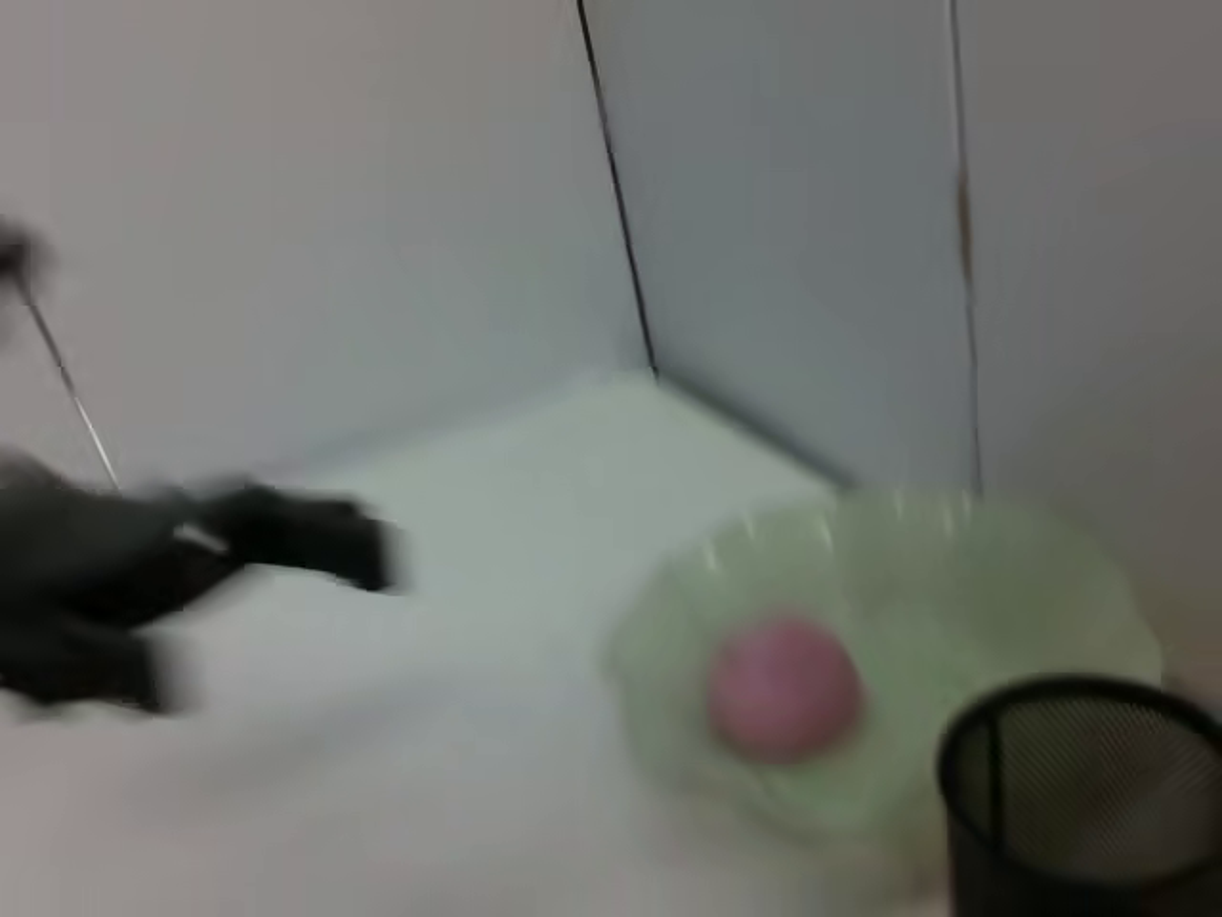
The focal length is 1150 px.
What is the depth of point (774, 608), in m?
0.549
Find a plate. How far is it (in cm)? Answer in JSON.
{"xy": [1032, 593], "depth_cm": 50.4}
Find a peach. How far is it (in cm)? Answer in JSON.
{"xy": [783, 688], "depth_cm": 47.2}
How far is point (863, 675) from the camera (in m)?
0.523
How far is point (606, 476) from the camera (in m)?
0.760
